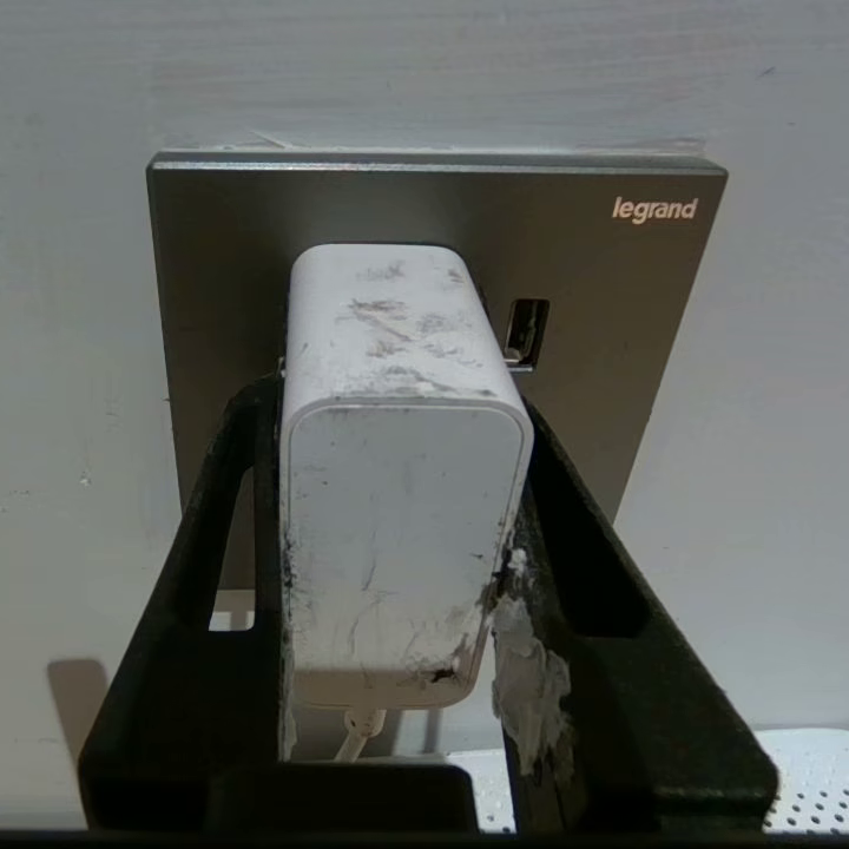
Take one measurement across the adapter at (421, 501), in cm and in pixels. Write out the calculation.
Real size: about 2.9 cm
Endpoints: (280, 501), (519, 501)
Size in the image = 519 - 280 = 239 px
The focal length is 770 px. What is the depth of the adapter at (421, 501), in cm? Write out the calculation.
Distance = focal length * real size / size in the image = 770 * 2.9 / 239 = 9.3 cm
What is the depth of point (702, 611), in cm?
17.9
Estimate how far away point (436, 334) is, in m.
0.097
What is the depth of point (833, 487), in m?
0.159
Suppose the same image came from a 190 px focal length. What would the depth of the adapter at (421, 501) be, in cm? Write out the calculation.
Distance = focal length * real size / size in the image = 190 * 2.9 / 239 = 2.3 cm
